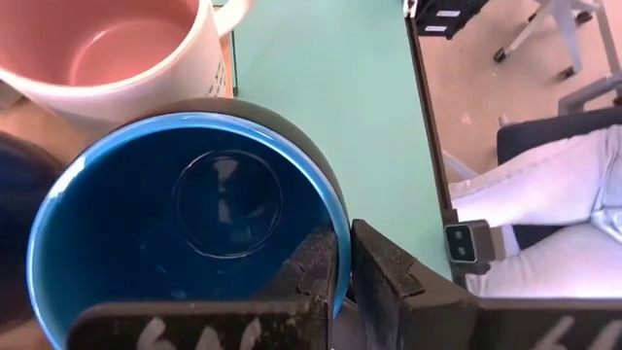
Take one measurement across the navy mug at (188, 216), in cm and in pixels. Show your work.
True span ≈ 9.0 cm
Opposite edges: (31, 236), (342, 197)
Span in the image = √((342 - 31)² + (236 - 197)²) = 313 px
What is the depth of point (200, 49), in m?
0.147
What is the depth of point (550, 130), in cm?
85.8
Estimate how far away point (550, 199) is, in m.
0.735
